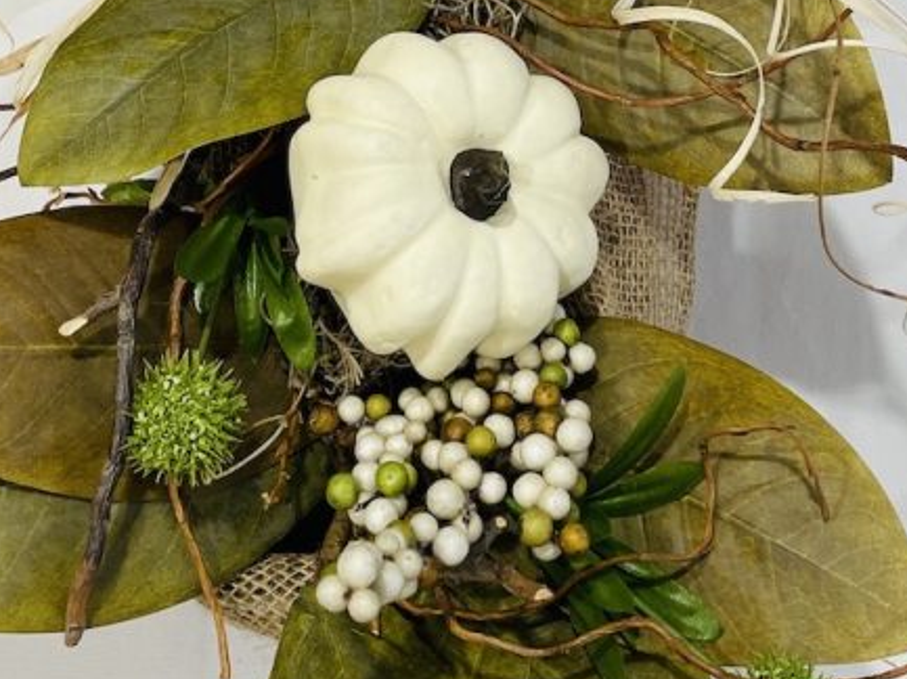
Q1. In the real world, how wide is the white pumpkin seen at (447, 198)? Use millimeters. Number only.
A1. 90

Q2. How far is the brown twig seen at (767, 66) to the green leaf sprig seen at (629, 575)? Use millimeters. Number only.
A2. 153

